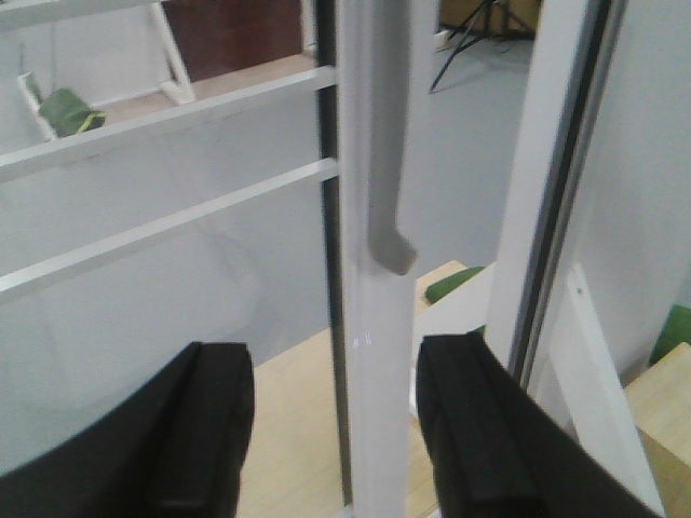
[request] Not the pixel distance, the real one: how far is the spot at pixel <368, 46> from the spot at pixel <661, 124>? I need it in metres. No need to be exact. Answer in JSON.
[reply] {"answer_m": 0.52}
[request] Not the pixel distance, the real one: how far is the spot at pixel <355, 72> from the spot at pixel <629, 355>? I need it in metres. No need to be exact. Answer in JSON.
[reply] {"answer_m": 0.88}
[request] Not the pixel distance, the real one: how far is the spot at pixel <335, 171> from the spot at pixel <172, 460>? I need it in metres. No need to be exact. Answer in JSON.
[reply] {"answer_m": 0.33}
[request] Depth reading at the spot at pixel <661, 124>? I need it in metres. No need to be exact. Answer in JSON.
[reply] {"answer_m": 0.68}
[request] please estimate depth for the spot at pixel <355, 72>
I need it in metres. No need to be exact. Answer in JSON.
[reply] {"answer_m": 0.35}
